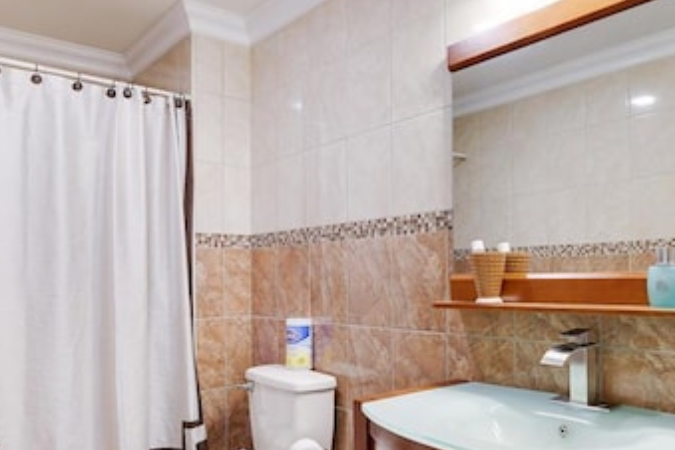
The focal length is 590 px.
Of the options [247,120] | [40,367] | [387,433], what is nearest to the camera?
[387,433]

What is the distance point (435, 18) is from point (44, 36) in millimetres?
2065

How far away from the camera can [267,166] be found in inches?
108

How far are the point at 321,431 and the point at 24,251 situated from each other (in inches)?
50.6

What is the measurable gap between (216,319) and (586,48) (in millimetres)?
1879

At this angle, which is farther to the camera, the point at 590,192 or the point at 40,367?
the point at 40,367

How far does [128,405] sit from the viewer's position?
226 centimetres

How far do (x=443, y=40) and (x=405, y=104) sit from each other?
235 millimetres

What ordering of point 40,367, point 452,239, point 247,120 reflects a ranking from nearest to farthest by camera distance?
point 452,239
point 40,367
point 247,120

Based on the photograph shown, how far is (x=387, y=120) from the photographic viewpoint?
2102 millimetres

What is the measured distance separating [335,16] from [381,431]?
1629mm

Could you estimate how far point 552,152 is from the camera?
1595mm

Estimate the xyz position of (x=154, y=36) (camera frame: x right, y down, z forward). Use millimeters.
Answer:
(-879, -895, 2971)

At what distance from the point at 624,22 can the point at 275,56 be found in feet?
5.30

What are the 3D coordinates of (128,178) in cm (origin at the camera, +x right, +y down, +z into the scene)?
(-83, -18, 242)

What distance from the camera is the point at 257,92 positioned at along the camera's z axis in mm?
2845

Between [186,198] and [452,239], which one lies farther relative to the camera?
[186,198]

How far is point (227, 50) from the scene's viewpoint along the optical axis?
2836 millimetres

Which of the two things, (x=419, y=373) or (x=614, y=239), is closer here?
(x=614, y=239)

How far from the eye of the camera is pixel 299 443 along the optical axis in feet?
6.83

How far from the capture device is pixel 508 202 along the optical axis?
5.53 ft

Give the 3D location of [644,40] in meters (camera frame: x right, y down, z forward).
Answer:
(0.73, -0.43, 1.42)

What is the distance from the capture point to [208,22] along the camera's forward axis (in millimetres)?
2760
